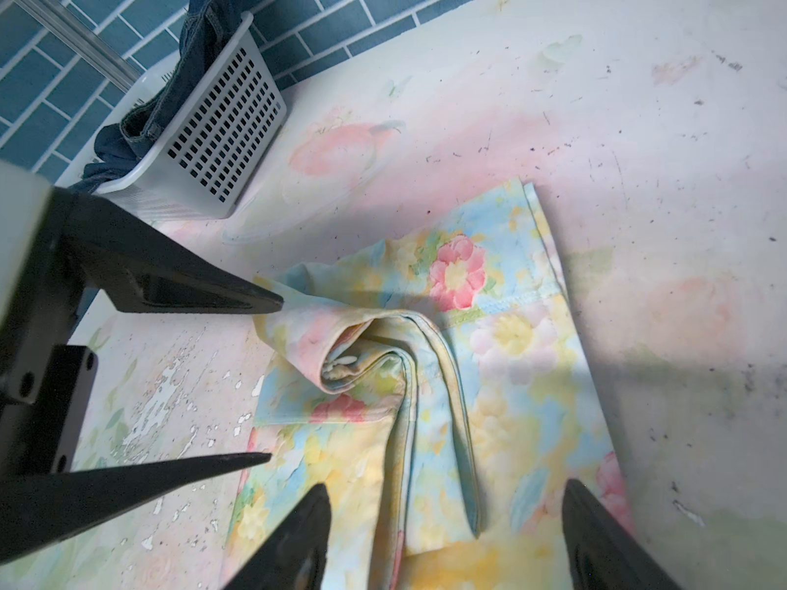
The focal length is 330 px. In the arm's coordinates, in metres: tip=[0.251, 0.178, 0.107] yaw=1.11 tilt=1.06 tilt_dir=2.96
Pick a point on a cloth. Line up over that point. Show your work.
Cloth: pixel (430, 404)
Going straight down, the gripper lands at: (514, 504)
Offset right in the picture ≈ -0.041 m
Offset up in the picture ≈ 0.048 m
Picture right, in the arm's axes = (cos(yaw), sin(yaw)) = (cos(1.11), sin(1.11)) = (0.445, 0.896)
Picture up, in the arm's axes = (-sin(yaw), cos(yaw)) = (-0.896, 0.445)
Move = offset right × picture right + offset up × picture up = -0.041 × (0.445, 0.896) + 0.048 × (-0.896, 0.445) = (-0.061, -0.015) m
Goal = tip + move = (0.251, 0.178) + (-0.061, -0.015) = (0.190, 0.163) m
Length of the move = √((-0.061)² + (-0.015)²) = 0.063 m
Lined up before moving (within 0.02 m)? 0.063 ≥ 0.02, so no
